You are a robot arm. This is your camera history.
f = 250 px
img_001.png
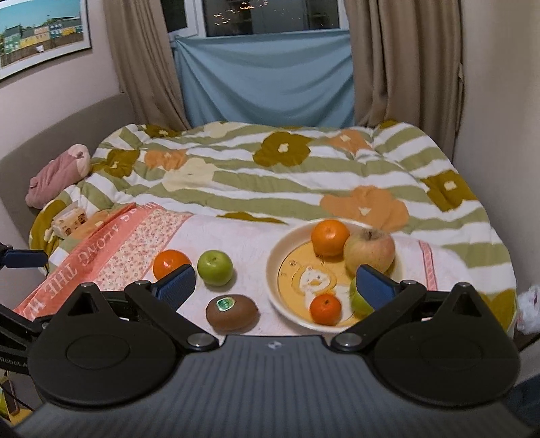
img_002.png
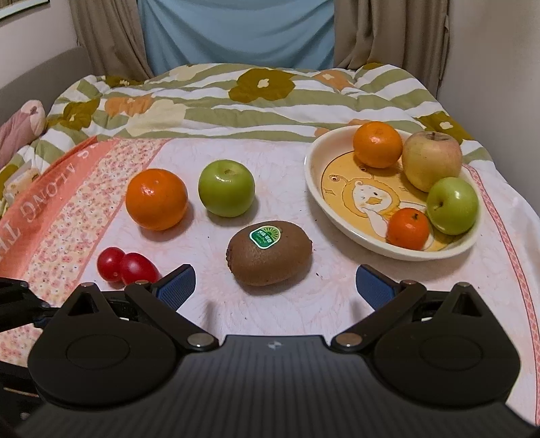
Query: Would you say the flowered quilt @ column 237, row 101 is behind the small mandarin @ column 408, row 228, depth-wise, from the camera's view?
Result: Yes.
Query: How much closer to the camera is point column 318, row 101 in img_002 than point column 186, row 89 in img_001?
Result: 30.9 inches.
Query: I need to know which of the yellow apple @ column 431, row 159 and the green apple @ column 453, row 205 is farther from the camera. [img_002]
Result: The yellow apple.
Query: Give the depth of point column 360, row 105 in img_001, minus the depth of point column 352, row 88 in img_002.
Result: 12.2 inches.
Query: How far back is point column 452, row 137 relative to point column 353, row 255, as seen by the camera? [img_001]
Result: 32.1 inches.
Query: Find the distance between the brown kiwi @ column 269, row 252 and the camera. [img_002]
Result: 6.7 inches.
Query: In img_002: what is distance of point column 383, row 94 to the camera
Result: 35.6 inches.
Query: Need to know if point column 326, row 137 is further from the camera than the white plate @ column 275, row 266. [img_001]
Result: Yes.
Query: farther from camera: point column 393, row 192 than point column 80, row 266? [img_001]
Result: Yes.
